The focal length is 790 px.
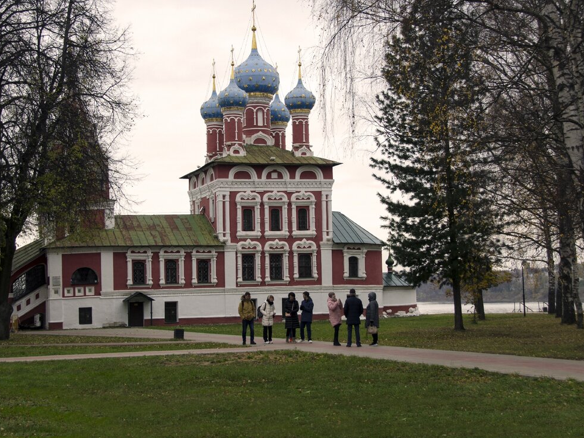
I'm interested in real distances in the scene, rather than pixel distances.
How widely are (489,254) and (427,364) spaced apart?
16.6m

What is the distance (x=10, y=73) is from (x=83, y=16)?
3467 millimetres

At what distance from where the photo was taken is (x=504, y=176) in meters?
22.3

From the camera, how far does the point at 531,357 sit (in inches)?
730

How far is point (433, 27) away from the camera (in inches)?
644

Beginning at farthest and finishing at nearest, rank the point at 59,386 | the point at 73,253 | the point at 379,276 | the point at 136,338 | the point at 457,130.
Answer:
the point at 379,276, the point at 73,253, the point at 136,338, the point at 457,130, the point at 59,386

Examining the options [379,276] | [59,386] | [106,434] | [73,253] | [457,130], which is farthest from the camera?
[379,276]

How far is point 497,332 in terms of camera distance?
102 feet

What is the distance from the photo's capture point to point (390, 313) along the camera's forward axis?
54722 millimetres

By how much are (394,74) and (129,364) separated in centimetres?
887

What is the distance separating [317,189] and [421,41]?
33.8 m

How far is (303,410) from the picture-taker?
12252 millimetres

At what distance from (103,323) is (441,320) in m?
19.1

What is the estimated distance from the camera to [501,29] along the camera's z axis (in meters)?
18.2

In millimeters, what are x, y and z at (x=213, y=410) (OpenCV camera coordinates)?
(-1231, 2996, 12420)

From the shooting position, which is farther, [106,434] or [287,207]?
[287,207]

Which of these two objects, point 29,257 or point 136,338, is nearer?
point 136,338

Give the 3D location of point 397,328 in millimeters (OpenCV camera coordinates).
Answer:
(4751, 4910, 35588)

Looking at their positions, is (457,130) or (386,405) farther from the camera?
(457,130)

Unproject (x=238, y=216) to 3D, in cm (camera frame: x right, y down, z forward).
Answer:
(-329, -17, 4909)

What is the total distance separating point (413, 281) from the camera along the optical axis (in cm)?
3308

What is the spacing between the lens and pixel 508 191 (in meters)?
31.6

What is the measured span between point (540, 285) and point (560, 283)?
20.4m
